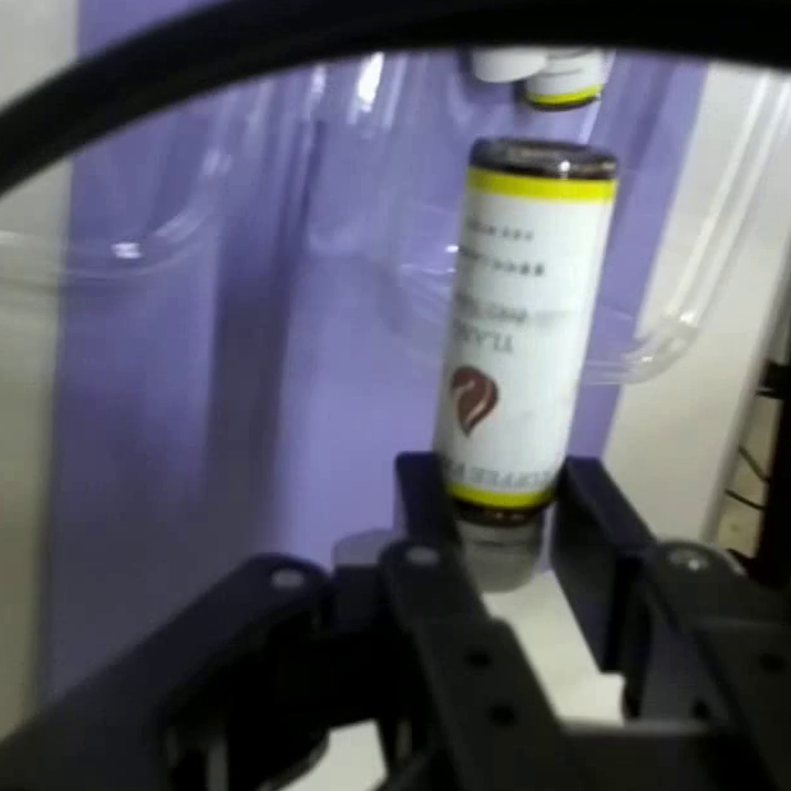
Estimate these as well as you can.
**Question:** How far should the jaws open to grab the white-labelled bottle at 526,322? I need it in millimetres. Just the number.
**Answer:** 23

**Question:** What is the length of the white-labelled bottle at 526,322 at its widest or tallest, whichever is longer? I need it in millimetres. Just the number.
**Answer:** 78

